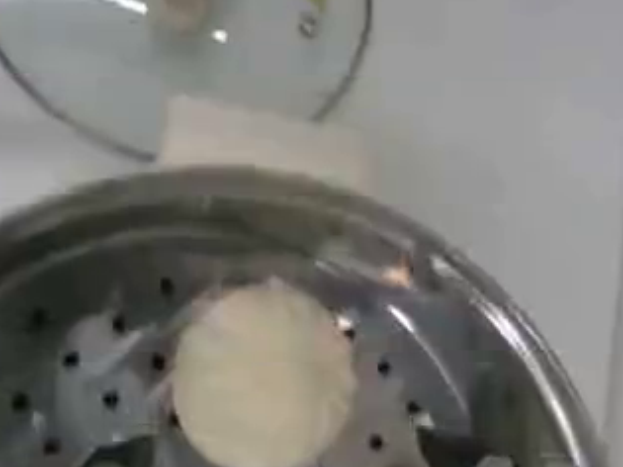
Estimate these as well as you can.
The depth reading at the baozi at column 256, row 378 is 7.6 inches.
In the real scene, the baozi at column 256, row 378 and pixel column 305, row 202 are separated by 2.4 inches, point to point.
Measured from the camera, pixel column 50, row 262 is 10.0 inches away.
